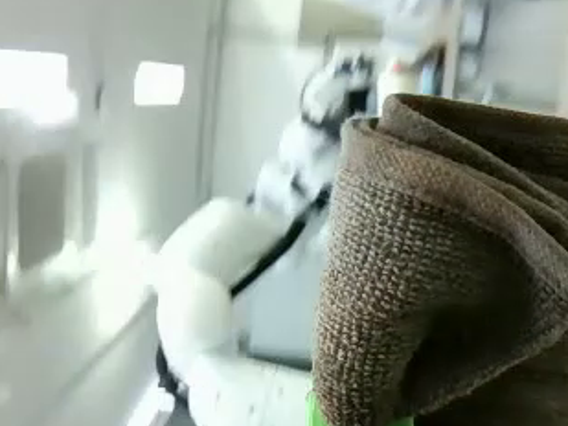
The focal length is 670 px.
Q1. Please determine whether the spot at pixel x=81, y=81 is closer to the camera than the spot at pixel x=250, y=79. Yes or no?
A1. yes

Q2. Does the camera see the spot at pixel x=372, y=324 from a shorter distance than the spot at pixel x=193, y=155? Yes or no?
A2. yes

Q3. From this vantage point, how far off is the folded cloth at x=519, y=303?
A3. ~0.1 metres

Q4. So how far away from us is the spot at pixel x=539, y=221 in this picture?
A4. ~0.1 metres

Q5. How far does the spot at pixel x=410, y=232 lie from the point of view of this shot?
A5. ~0.1 metres

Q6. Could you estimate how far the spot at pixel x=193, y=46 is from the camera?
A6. ~5.2 metres

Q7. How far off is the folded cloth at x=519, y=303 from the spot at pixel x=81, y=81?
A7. ~3.5 metres

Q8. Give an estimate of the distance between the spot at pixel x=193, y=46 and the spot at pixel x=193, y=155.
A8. ~0.9 metres

